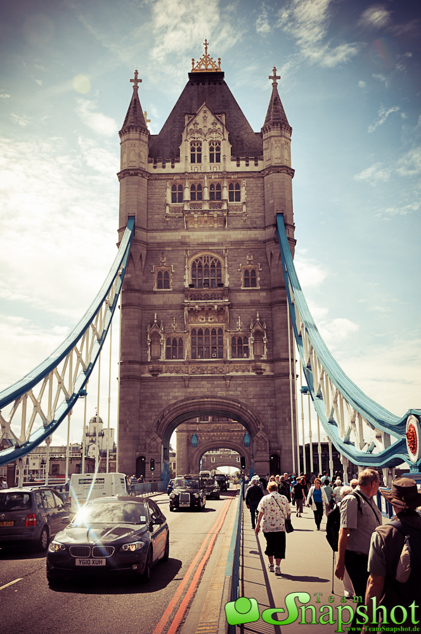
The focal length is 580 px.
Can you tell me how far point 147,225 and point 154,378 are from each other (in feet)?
38.8

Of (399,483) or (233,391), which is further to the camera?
(233,391)

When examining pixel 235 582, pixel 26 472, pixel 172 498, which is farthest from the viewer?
pixel 26 472

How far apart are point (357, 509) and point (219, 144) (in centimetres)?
4326

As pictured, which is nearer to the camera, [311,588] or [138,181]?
[311,588]

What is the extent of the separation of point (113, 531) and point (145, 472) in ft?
101

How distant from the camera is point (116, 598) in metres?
8.43

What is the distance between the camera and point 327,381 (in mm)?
31750

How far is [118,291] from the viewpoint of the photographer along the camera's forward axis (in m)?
40.6

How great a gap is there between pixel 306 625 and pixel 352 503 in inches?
64.0

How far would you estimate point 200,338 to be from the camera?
42.3 metres

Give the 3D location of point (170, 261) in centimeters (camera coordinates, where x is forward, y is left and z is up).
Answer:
(4353, 302, 415)

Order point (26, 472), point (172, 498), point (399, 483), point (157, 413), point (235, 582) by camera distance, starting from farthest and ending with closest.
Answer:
point (26, 472) → point (157, 413) → point (172, 498) → point (235, 582) → point (399, 483)

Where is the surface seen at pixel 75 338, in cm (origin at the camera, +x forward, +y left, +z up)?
(3144, 729, -115)

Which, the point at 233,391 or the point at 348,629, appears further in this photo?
the point at 233,391

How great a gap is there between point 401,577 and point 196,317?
126 feet

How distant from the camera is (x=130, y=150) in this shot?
45.1 metres

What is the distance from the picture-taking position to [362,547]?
646 centimetres

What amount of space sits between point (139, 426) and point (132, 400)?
1913 mm

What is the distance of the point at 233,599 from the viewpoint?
598 cm

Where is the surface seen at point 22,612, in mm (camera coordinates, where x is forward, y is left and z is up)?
(7555, 2443, -3844)

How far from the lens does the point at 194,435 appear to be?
73.1 meters

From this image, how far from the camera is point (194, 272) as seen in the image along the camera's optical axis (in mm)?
43688
